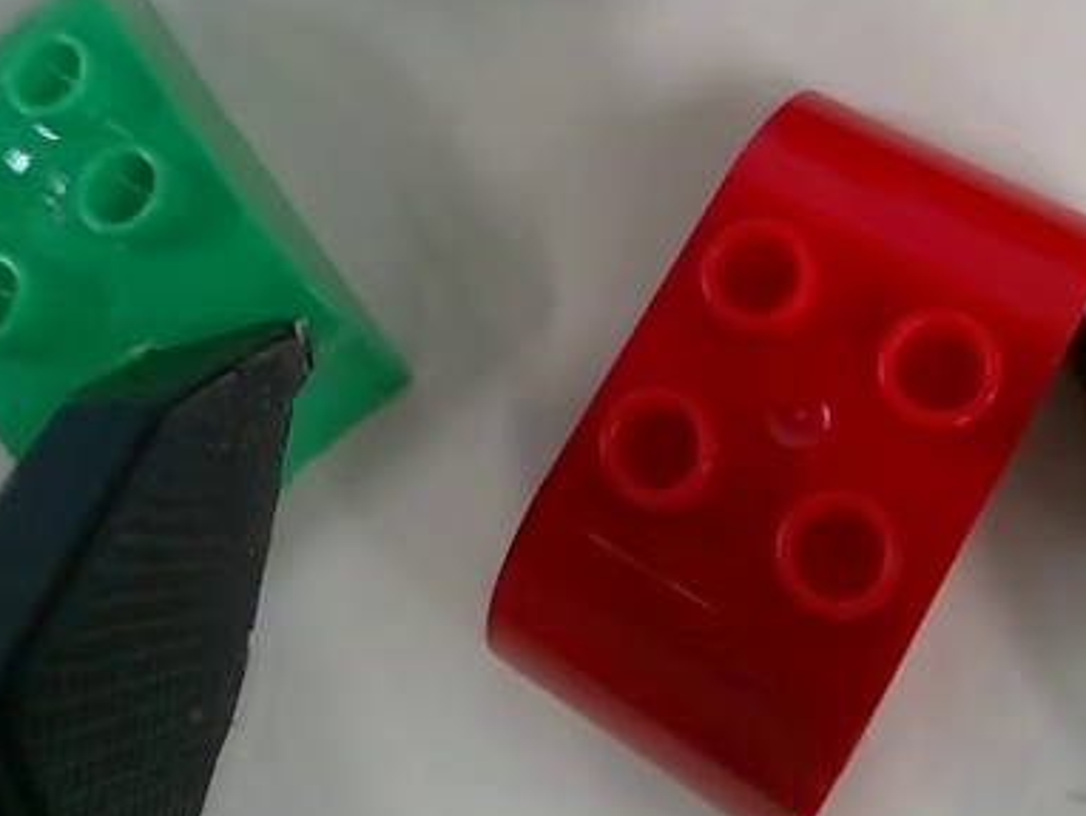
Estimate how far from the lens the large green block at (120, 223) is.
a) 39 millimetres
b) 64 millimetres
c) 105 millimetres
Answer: c
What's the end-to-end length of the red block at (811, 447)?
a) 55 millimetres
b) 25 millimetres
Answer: a
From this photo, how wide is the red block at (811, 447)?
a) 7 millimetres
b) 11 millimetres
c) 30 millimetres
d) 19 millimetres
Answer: c
